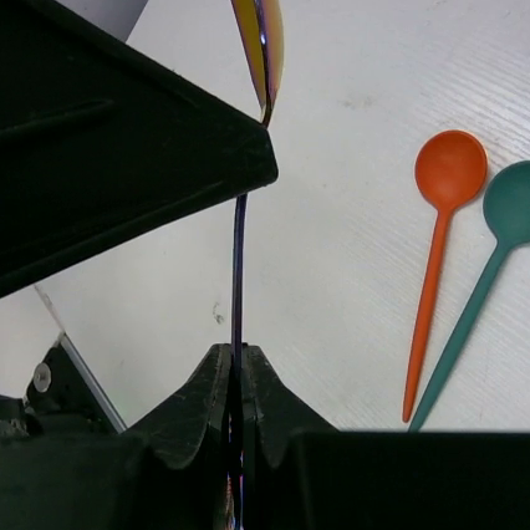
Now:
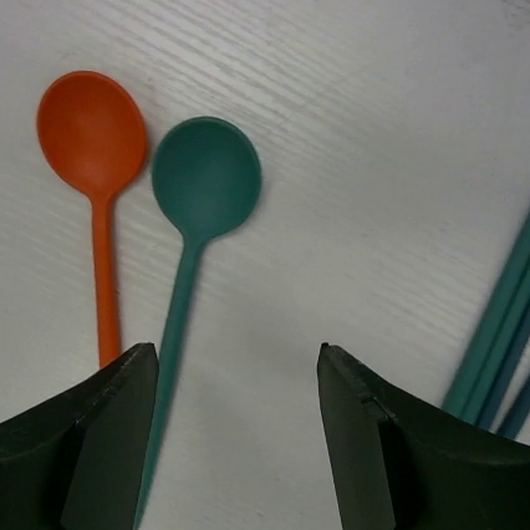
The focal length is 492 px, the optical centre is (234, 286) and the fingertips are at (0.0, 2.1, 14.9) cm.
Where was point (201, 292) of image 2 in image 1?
[502, 281]
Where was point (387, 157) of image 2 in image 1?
out of view
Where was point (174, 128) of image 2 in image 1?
[507, 167]
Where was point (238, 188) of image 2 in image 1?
out of view
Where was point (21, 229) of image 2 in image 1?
[388, 223]
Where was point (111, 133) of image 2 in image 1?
[463, 168]
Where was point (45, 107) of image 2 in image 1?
[425, 150]
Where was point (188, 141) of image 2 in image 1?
[516, 175]
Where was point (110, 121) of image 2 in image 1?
[464, 160]
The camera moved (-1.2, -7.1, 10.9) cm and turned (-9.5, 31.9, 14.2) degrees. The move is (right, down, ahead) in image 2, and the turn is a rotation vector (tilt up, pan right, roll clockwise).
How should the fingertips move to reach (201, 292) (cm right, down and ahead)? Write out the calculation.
Match in image 1: (502, 281)
Lens distortion: small
With the camera's turn undone = (502, 281) rotated by (9.5, -31.9, -14.2) degrees = (192, 176)
Parallax in y = 176 - 292 = -116 px
Pixels from centre = 176 - 286 = -110 px
Depth = (focal length · move down - pixels from centre · move ahead) / parallax = (492 · (-7.1) - (-110) · 10.9) / (-116) = (-3493.2 - (-1199)) / (-116) = -2294.2 / (-116) = 19.8 cm
Right of the camera = (x - centre x) · depth / focal length = (201 - 234) · 19.8 / 492 = -1.3 cm
Down from the camera = (y - centre y) · depth / focal length = (292 - 286) · 19.8 / 492 = 0.2 cm
From the fingertips = (right, down, depth) - fingertips = (-1.3, 0.2, 19.8) - (0.0, 2.1, 14.9) = (-1.3, -1.9, 4.9) cm
Would the fingertips close on that exact spot? no
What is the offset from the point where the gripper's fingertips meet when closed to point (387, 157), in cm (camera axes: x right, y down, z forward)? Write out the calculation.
Match in image 1: out of view, so can't triangulate
Estimated depth ≈ 18.6 cm
Right of the camera = (x - centre x) · depth / focal length = (387 - 234) · 18.6 / 492 = 5.8 cm
Down from the camera = (y - centre y) · depth / focal length = (157 - 286) · 18.6 / 492 = -4.9 cm
From the fingertips = (right, down, depth) - fingertips = (5.8, -4.9, 18.6) - (0.0, 2.1, 14.9) = (5.8, -7.0, 3.7) cm
Would the fingertips close on that exact spot? no
